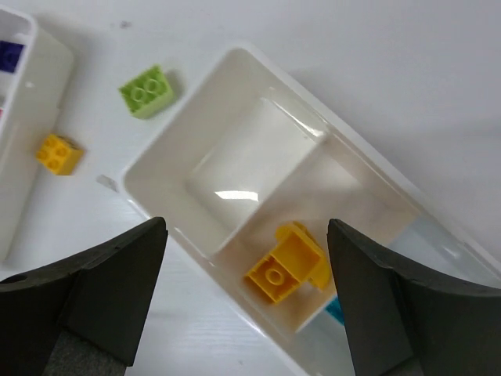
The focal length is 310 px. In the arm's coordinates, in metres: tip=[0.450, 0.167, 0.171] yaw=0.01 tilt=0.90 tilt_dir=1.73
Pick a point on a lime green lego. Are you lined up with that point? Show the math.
Lime green lego: pixel (149, 93)
Spot straight below the gripper: (280, 208)
Gap right in the image ≈ -0.126 m
Gap up in the image ≈ 0.111 m
Image right, in the arm's axes = (cos(yaw), sin(yaw)) = (cos(0.01), sin(0.01)) = (1.000, 0.010)
Image up, in the arm's axes = (-sin(yaw), cos(yaw)) = (-0.010, 1.000)
Move = gap right × image right + gap up × image up = -0.126 × (1.000, 0.010) + 0.111 × (-0.010, 1.000) = (-0.127, 0.110) m
Target = tip + move = (0.450, 0.167) + (-0.127, 0.110) = (0.323, 0.277) m
Length of the move = √((-0.127)² + 0.110²) = 0.168 m
Lined up (within 0.02 m)? 0.168 ≥ 0.02, so no
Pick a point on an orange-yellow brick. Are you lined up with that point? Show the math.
Orange-yellow brick: pixel (58, 154)
Spot straight below the gripper: (280, 208)
Gap right in the image ≈ -0.223 m
Gap up in the image ≈ 0.053 m
Image right, in the arm's axes = (cos(yaw), sin(yaw)) = (cos(0.01), sin(0.01)) = (1.000, 0.010)
Image up, in the arm's axes = (-sin(yaw), cos(yaw)) = (-0.010, 1.000)
Move = gap right × image right + gap up × image up = -0.223 × (1.000, 0.010) + 0.053 × (-0.010, 1.000) = (-0.224, 0.051) m
Target = tip + move = (0.450, 0.167) + (-0.224, 0.051) = (0.226, 0.218) m
Length of the move = √((-0.224)² + 0.051²) = 0.230 m
Lined up (within 0.02 m)? 0.230 ≥ 0.02, so no
